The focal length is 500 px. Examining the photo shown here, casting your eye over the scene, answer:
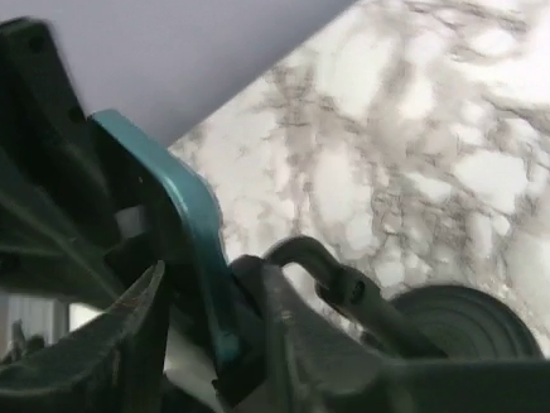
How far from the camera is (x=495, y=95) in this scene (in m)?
0.391

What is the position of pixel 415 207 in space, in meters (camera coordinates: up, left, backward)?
(-0.001, -0.106, -0.386)

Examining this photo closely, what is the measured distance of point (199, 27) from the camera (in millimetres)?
549

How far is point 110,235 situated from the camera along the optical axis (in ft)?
0.656

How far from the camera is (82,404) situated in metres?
0.075

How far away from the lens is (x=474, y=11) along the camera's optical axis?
439 millimetres

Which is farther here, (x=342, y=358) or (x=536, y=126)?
(x=536, y=126)

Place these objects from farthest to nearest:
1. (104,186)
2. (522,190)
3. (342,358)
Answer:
1. (522,190)
2. (104,186)
3. (342,358)

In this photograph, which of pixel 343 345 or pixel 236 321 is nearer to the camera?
pixel 343 345

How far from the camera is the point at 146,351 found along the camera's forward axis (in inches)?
4.77

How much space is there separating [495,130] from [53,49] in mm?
310

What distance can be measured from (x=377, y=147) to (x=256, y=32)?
232 millimetres

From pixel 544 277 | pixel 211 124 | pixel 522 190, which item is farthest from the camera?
pixel 211 124

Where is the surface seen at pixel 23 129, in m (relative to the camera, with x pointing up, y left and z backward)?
(0.034, 0.111, -0.210)

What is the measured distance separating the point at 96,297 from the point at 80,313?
43.0 cm

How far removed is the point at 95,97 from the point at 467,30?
0.403 metres

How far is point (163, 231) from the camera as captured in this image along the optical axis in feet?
0.486

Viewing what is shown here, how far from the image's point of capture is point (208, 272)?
5.20 inches

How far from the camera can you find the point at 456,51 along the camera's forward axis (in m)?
0.431

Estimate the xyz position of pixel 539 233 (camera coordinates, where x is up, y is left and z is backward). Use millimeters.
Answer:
(-17, -169, -329)

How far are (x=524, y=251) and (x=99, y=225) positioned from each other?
26.5 centimetres

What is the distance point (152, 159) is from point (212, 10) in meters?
0.450

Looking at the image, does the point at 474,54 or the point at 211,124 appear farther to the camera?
the point at 211,124
